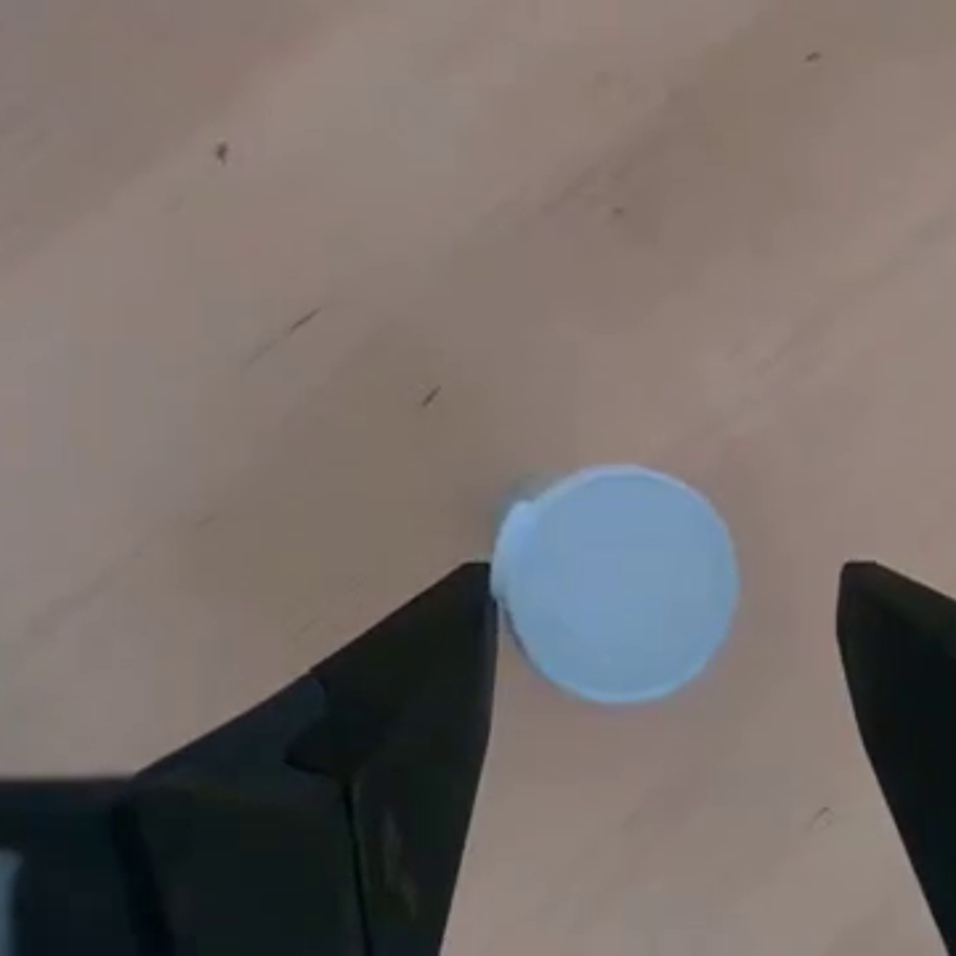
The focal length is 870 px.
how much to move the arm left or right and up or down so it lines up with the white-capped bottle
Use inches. left: 0.2 in, then up: 0.4 in
